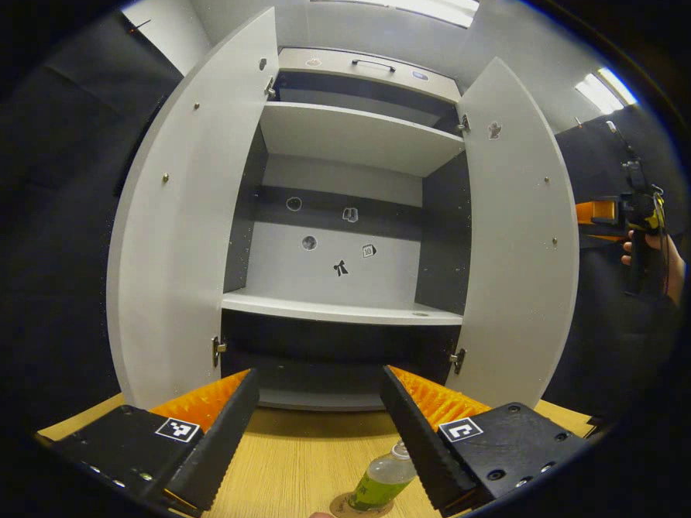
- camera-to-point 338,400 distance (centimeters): 42.3
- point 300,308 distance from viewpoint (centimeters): 42.2
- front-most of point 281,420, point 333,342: point 281,420
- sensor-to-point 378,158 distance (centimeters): 64.9
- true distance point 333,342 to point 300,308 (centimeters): 31.0
